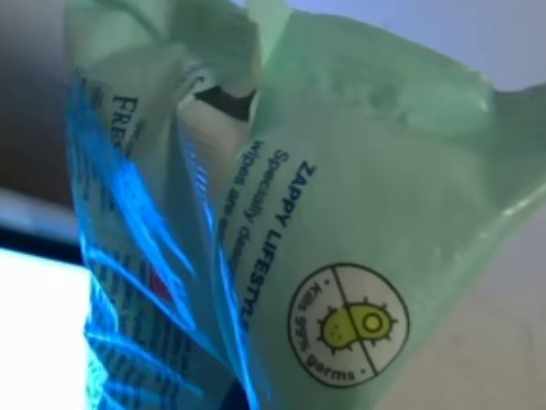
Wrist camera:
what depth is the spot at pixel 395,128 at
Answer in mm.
Looks like 86 mm.
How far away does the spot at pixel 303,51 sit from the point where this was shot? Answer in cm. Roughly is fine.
Around 9 cm.
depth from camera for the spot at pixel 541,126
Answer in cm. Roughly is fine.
Estimated at 9 cm.
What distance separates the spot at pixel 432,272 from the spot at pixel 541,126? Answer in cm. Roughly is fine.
~3 cm
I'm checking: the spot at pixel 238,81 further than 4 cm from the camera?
yes
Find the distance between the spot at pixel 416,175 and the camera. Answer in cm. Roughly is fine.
8 cm.
